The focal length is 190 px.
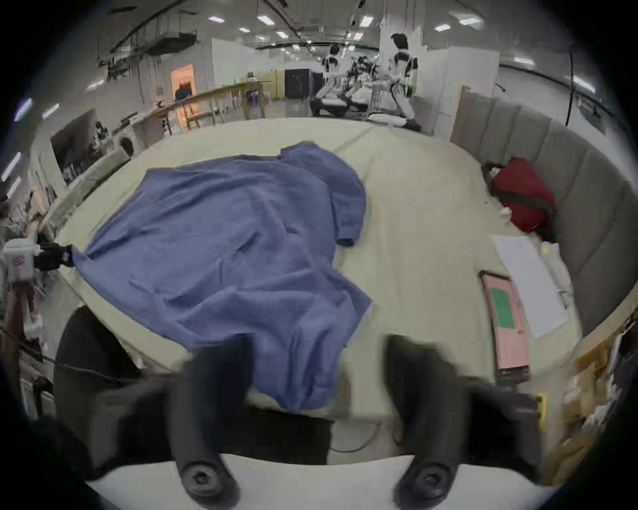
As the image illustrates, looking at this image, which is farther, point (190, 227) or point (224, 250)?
point (190, 227)

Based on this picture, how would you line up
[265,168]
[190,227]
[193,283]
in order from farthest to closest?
[265,168] → [190,227] → [193,283]

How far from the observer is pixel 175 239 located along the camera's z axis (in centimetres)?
23.5

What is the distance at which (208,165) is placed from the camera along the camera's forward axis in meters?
0.404

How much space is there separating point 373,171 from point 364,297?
12.46 inches

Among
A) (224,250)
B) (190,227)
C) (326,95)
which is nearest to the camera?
(224,250)

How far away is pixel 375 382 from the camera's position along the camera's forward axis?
13.6 cm

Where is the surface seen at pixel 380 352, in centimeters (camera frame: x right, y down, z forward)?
(5.7, 9.0, 15.4)

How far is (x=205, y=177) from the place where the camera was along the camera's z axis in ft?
1.143

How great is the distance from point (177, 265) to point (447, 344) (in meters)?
0.333

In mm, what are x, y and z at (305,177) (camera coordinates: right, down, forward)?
(-23, -129, 295)

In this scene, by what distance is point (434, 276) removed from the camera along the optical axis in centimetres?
20.6

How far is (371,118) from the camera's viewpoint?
74.41 inches

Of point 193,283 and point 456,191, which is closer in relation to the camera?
point 193,283

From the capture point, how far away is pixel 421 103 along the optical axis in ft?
7.590

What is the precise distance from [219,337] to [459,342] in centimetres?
24.4

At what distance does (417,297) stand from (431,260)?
6.6 centimetres

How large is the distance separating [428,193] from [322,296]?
32.2cm

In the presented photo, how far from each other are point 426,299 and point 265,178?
329mm

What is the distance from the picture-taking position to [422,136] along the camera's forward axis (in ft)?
2.389

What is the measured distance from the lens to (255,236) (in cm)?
23.3

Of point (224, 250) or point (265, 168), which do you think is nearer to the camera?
point (224, 250)

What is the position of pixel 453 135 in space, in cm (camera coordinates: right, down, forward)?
(74.2, -66.2, 73.2)
